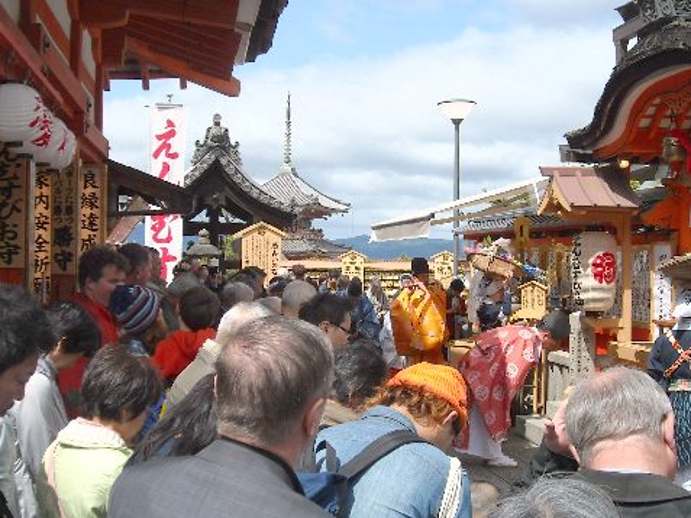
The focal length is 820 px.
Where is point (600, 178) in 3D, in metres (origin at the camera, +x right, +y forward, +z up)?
(2.80, 9.06, 0.88)

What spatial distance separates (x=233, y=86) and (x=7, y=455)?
30.8 ft

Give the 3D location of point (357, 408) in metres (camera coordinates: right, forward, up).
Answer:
(0.04, 3.12, -0.57)

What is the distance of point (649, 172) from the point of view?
33.2 ft

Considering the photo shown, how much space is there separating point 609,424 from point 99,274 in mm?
3547

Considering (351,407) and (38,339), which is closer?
(38,339)

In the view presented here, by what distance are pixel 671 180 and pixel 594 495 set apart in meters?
8.63

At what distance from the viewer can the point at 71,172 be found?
8.06 m

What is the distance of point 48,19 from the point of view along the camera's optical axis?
7031 mm

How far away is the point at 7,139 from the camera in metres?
5.39

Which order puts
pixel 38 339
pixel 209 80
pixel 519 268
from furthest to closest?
pixel 519 268 > pixel 209 80 > pixel 38 339

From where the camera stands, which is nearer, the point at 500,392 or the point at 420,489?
the point at 420,489

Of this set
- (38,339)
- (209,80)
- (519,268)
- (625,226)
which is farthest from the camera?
(519,268)

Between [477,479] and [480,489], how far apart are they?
115 cm

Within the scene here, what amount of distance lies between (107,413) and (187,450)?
0.63m

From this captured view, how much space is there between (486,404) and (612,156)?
352 centimetres

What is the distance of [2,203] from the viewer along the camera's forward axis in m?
5.96

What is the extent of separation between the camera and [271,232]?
658 inches

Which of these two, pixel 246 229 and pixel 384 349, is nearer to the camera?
pixel 384 349

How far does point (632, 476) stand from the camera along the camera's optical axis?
2.16 m

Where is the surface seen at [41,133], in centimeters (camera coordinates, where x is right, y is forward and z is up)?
(-207, 556, 85)

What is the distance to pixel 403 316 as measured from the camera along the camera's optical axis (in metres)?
8.32

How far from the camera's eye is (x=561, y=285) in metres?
19.0
